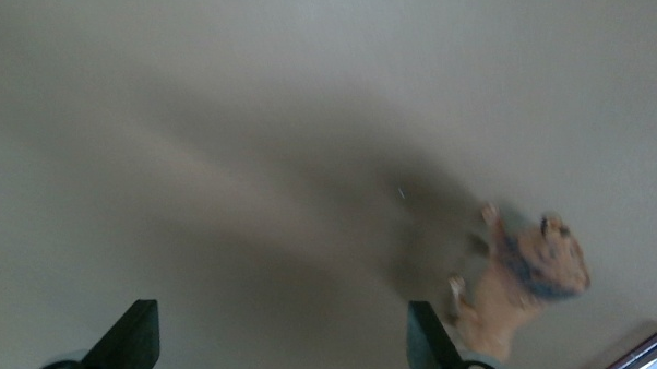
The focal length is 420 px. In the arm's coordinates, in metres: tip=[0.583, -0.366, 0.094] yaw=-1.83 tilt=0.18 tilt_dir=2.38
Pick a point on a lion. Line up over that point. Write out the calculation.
Lion: pixel (526, 278)
Where the gripper would land: (309, 209)
Offset right in the image: about 0.111 m
Offset up in the image: about -0.012 m
Image right, in the arm's axes = (cos(yaw), sin(yaw)) = (cos(-1.83), sin(-1.83)) = (-0.256, -0.967)
Image up, in the arm's axes = (-sin(yaw), cos(yaw)) = (0.967, -0.256)
Move = offset right * image right + offset up * image up = 0.111 * (-0.256, -0.967) + (-0.012) * (0.967, -0.256) = (-0.040, -0.104) m
New position = tip + move = (0.583, -0.366) + (-0.040, -0.104) = (0.543, -0.470) m
Length of the move = sqrt((-0.040)^2 + (-0.104)^2) = 0.111 m
Lined up before moving (within 0.02 m)? 0.111 >= 0.02, so no
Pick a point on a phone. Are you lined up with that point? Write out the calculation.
Phone: pixel (633, 368)
Where the gripper would land: (309, 209)
Offset right in the image: about 0.205 m
Offset up in the image: about -0.102 m
Image right, in the arm's axes = (cos(yaw), sin(yaw)) = (cos(-1.83), sin(-1.83)) = (-0.256, -0.967)
Image up, in the arm's axes = (-sin(yaw), cos(yaw)) = (0.967, -0.256)
Move = offset right * image right + offset up * image up = 0.205 * (-0.256, -0.967) + (-0.102) * (0.967, -0.256) = (-0.151, -0.172) m
New position = tip + move = (0.583, -0.366) + (-0.151, -0.172) = (0.432, -0.538) m
Length of the move = sqrt((-0.151)^2 + (-0.172)^2) = 0.229 m
Lined up (within 0.02 m)? 0.229 >= 0.02, so no
